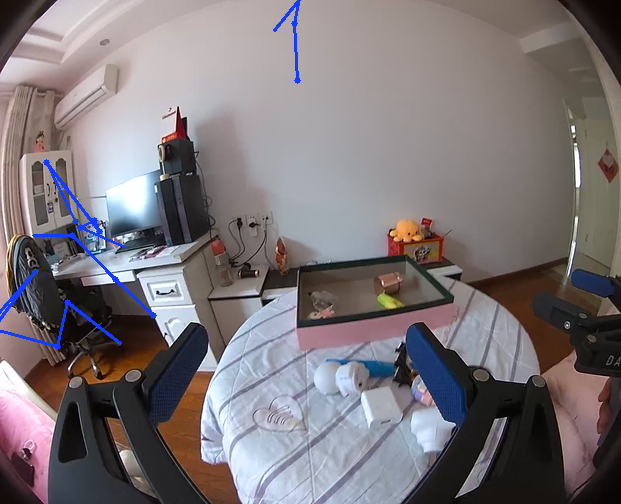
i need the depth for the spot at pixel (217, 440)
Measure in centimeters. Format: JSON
{"estimate_cm": 30}

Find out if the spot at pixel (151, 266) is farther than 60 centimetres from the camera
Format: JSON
{"estimate": true}

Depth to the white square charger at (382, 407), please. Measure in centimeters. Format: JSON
{"estimate_cm": 23}

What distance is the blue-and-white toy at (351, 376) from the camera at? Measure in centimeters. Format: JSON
{"estimate_cm": 26}

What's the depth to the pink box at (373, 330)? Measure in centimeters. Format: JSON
{"estimate_cm": 37}

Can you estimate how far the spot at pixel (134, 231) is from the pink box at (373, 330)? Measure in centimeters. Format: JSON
{"estimate_cm": 162}

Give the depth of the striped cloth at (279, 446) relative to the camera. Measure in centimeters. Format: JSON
{"estimate_cm": 21}

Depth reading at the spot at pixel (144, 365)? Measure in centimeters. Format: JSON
{"estimate_cm": 123}

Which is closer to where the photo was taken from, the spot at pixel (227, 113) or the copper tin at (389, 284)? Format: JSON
{"estimate": "copper tin at (389, 284)"}

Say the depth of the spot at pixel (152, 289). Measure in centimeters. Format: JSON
{"estimate_cm": 102}

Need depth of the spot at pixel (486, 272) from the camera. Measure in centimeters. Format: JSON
{"estimate_cm": 163}

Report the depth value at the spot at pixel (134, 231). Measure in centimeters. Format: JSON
{"estimate_cm": 132}

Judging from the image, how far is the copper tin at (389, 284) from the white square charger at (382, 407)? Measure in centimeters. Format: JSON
{"estimate_cm": 29}

